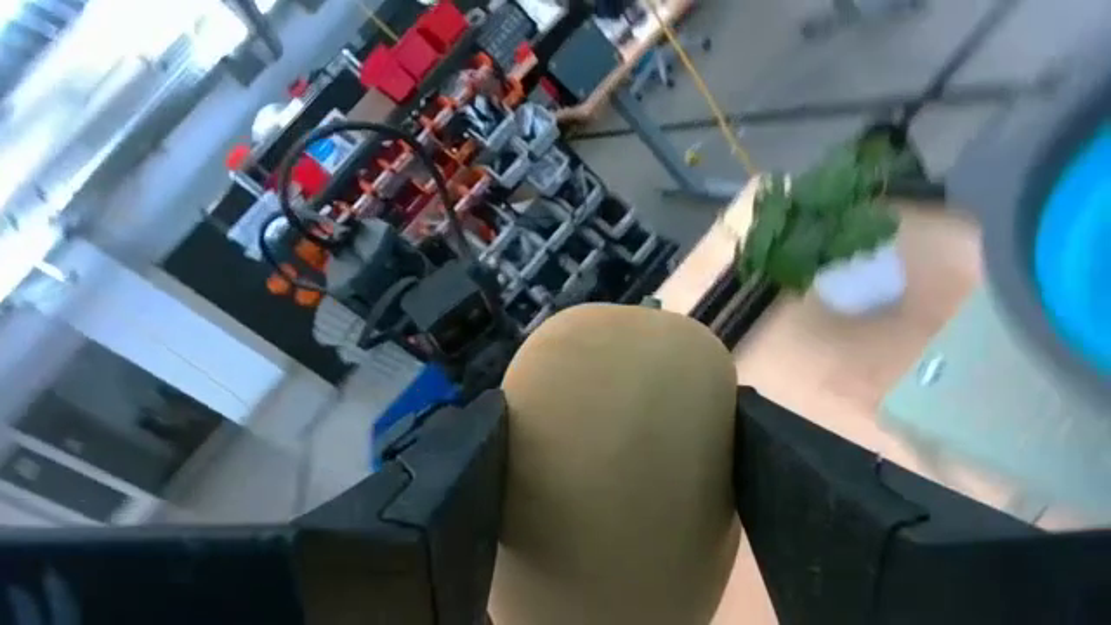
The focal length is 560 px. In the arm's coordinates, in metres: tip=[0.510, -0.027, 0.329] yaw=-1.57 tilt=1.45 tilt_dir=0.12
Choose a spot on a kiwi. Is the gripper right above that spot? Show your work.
Kiwi: at (618, 441)
Going straight down, the gripper lands at: (612, 412)
Gap right in the image ≈ 0.005 m
Gap up in the image ≈ -0.018 m
Image right, in the arm's axes = (cos(yaw), sin(yaw)) = (cos(-1.57), sin(-1.57)) = (0.001, -1.000)
Image up, in the arm's axes = (-sin(yaw), cos(yaw)) = (1.000, 0.001)
Move = gap right · image right + gap up · image up = 0.005 · (0.001, -1.000) + (-0.018) · (1.000, 0.001) = (-0.018, -0.005) m
New position = tip + move = (0.510, -0.027) + (-0.018, -0.005) = (0.492, -0.032) m
Length of the move = √((-0.018)² + (-0.005)²) = 0.019 m
Lined up (within 0.02 m)? 0.019 < 0.02, so yes
